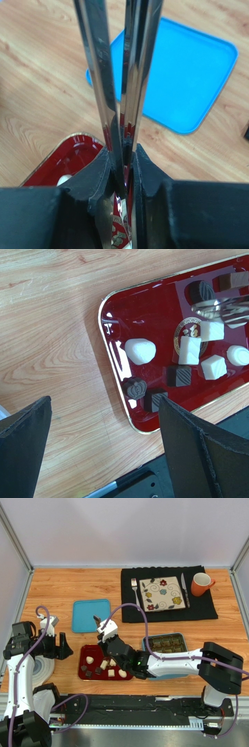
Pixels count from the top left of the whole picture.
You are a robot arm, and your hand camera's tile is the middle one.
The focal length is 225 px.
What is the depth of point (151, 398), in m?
0.26
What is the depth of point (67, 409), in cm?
24.9
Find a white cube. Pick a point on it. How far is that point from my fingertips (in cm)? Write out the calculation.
Where the fingertips would meet: at (104, 404), depth ≈ 14.9 cm
White cube: at (212, 331), depth ≈ 27.8 cm
Ahead = object depth − fingertip depth = 27.8 − 14.9 = 12.9 cm
Right of the fingertips ≈ 13.3 cm
Down from the fingertips ≈ -7.4 cm
Straight-line distance = √(ahead² + right² + down²) = √(12.9² + 13.3² + (-7.4)²) = 20.0 cm
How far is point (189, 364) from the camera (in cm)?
28.2
